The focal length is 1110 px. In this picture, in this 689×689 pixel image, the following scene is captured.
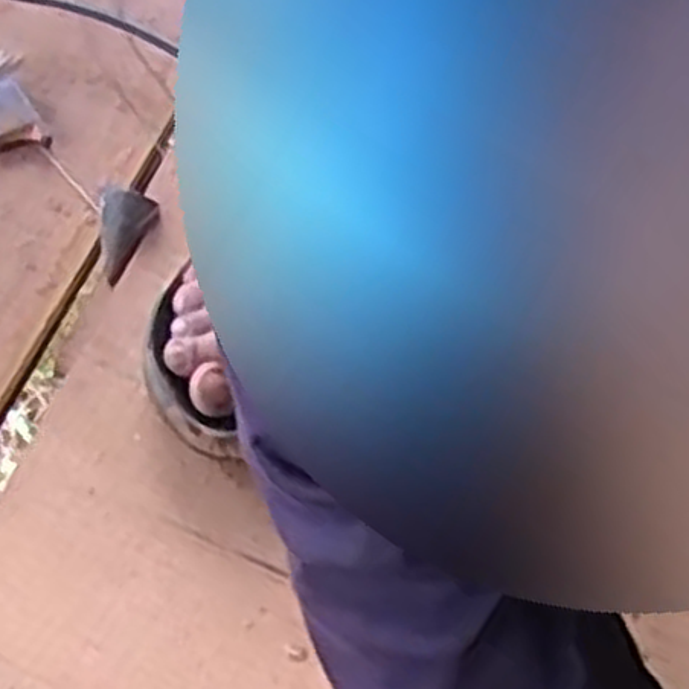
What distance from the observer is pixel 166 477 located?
55.9cm

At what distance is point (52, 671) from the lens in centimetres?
50.8

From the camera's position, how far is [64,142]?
2.173 ft

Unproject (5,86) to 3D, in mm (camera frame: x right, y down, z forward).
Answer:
(-212, -161, 663)

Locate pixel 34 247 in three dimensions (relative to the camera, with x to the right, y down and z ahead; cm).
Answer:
(-17.7, -5.5, 61.8)

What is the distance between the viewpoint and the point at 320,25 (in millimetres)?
204

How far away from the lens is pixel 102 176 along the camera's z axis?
0.651 meters

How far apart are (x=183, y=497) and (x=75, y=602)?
71 millimetres

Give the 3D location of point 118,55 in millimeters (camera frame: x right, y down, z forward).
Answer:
(-148, -189, 700)

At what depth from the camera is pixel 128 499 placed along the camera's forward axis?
1.806 ft

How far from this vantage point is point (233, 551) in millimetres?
547

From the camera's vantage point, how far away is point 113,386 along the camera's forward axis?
58.3cm

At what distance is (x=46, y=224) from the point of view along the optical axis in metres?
0.626
